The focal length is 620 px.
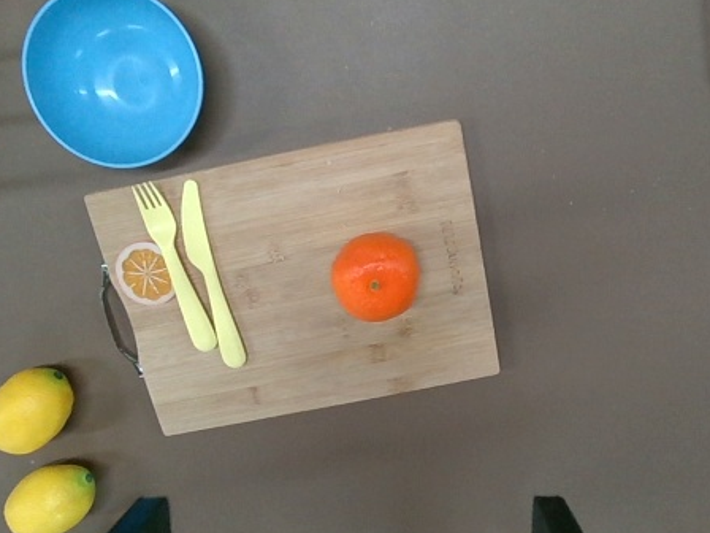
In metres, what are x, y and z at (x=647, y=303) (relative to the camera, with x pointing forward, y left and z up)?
(0.562, -0.276, -0.035)

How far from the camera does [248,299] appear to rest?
1.838 feet

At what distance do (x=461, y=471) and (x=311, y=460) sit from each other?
15.2 centimetres

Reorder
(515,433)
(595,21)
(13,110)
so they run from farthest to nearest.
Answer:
(515,433) → (13,110) → (595,21)

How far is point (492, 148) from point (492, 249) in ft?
0.30

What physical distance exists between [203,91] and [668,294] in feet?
1.50

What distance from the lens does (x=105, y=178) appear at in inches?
21.60

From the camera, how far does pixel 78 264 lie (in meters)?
0.57

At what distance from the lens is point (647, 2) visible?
498 mm

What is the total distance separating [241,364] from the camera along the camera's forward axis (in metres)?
0.57

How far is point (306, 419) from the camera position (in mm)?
601

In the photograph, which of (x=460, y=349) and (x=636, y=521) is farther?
(x=636, y=521)

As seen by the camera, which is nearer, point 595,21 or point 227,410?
point 595,21

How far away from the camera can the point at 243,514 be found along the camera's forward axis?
63.0cm

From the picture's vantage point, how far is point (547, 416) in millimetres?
594

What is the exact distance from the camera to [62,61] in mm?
494

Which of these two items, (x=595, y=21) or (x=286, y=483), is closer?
(x=595, y=21)

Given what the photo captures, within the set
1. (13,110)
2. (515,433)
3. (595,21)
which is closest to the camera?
(595,21)

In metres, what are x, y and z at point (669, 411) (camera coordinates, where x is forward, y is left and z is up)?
(0.589, -0.314, -0.145)

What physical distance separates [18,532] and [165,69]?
1.454 feet

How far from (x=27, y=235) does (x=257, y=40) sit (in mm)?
269

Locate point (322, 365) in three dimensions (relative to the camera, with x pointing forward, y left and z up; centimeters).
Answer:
(57.5, 3.0, -9.2)

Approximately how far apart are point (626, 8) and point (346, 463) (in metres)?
0.49
